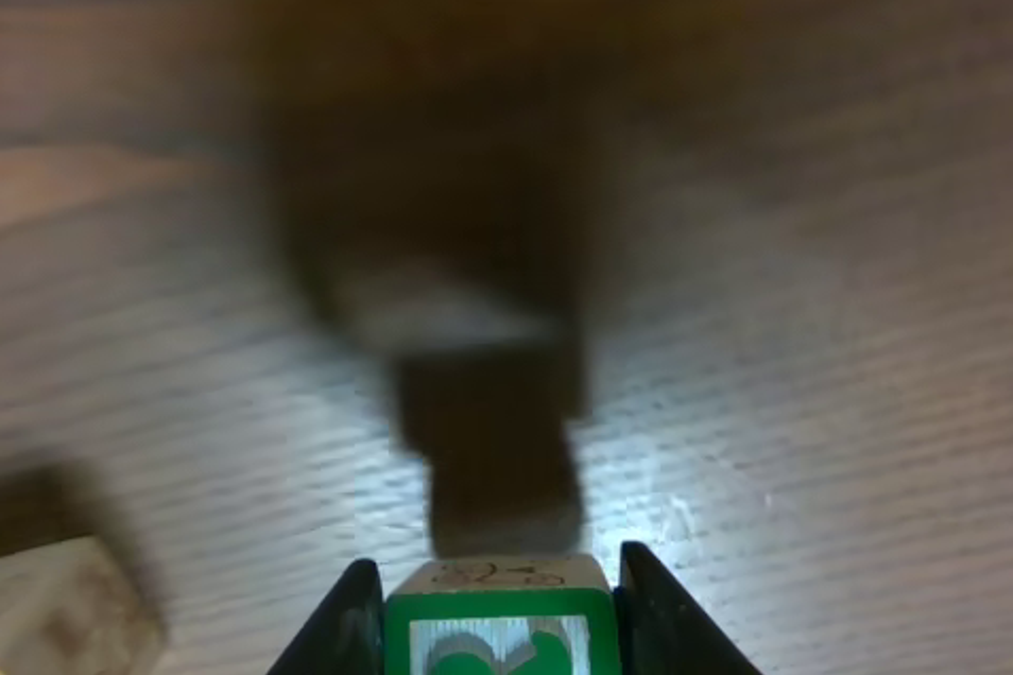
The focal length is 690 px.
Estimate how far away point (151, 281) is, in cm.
10.4
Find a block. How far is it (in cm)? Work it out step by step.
Pixel: (502, 627)
Endpoints: (385, 651), (616, 651)
Size in pixels = 616 - 385 = 231 px
True size ≈ 2.7 cm
Depth = focal length * true size / size in pixels = 690 * 2.7 / 231 = 8.1 cm
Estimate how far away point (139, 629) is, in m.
0.125
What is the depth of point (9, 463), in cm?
11.7
